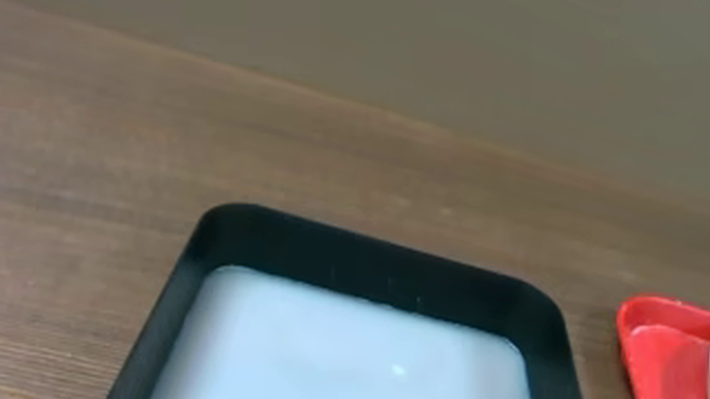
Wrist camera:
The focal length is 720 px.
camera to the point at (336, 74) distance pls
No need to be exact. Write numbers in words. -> Six hundred three millimetres
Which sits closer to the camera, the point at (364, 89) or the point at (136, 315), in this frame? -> The point at (136, 315)
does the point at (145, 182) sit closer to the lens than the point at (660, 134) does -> Yes
